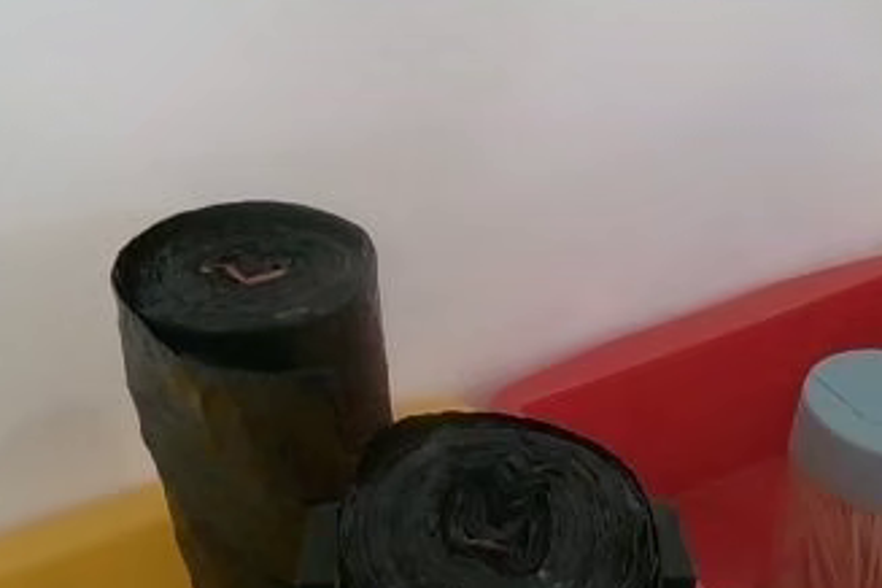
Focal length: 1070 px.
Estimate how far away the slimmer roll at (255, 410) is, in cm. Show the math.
Physical size ≈ 4.6 cm
Endpoints: (142, 427), (388, 392)
Apparent size = √((388 - 142)² + (427 - 392)²) = 248 px
Depth = focal length · physical size / apparent size = 1070 · 4.6 / 248 = 19.8 cm
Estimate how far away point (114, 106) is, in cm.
23.1
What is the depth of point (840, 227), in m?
0.39
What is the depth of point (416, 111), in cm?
26.6
